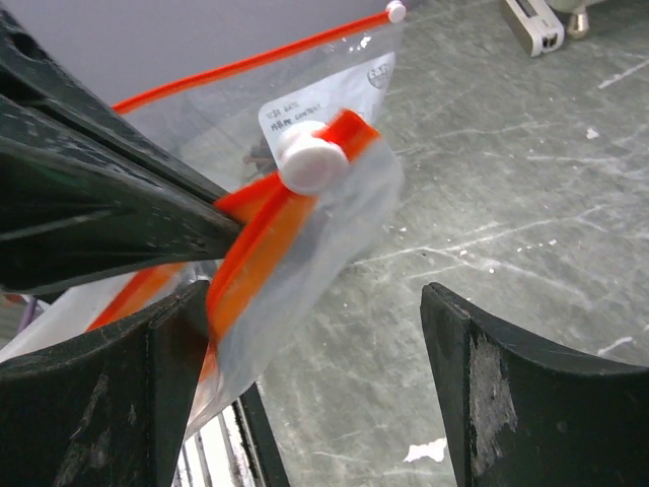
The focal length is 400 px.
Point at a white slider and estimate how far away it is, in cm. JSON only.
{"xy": [311, 162], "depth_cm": 9.8}
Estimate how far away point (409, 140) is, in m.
0.48
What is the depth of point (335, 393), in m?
0.38
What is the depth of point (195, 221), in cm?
12.1
